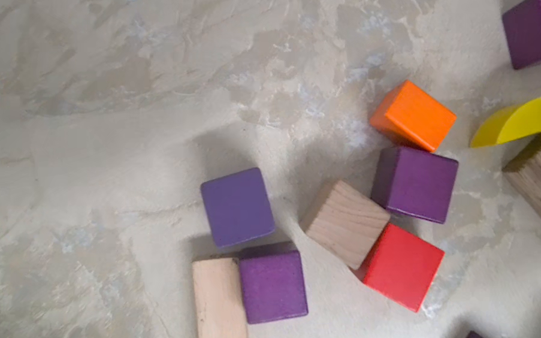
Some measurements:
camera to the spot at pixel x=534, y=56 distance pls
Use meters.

about 0.199 m

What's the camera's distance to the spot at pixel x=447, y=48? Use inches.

about 8.4 in

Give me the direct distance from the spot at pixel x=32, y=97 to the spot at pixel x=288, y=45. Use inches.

about 5.4 in

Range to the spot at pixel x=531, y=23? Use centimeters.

about 19.6 cm

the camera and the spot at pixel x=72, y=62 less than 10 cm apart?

nope

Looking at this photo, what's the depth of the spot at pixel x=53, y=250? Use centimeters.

about 21.0 cm

